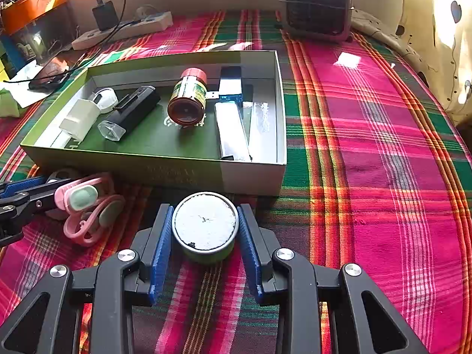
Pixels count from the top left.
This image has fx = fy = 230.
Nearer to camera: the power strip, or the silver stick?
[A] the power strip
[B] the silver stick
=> [B] the silver stick
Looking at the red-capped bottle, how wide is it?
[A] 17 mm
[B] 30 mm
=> [B] 30 mm
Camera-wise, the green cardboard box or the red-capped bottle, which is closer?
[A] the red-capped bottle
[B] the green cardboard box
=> [B] the green cardboard box
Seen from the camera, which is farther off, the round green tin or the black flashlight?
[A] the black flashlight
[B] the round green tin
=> [A] the black flashlight
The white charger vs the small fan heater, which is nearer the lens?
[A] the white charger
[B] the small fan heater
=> [A] the white charger
